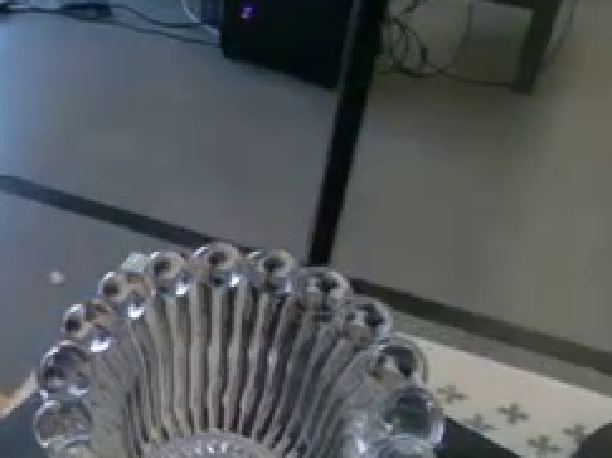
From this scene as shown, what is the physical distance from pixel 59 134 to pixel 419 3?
1498 mm

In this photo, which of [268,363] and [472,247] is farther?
[472,247]

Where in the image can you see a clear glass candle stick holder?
(238, 431)

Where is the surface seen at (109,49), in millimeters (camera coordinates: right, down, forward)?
(-704, -647, 2869)

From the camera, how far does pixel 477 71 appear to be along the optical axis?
3047mm

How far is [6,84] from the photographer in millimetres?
2560

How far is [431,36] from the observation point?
10.287 ft

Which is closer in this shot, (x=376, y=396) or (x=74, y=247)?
(x=376, y=396)

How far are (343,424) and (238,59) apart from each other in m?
2.91

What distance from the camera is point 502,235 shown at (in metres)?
2.24

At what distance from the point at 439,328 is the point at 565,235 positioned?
0.56 m

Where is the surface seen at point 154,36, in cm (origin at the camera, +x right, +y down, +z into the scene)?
(-56.2, -71.4, 299.5)

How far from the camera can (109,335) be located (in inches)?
3.39

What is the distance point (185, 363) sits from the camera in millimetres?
91

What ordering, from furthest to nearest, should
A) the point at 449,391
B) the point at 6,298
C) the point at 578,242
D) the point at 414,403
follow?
1. the point at 578,242
2. the point at 6,298
3. the point at 449,391
4. the point at 414,403

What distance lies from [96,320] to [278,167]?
226.6cm

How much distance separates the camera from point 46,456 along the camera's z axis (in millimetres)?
73

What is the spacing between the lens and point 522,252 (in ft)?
7.17
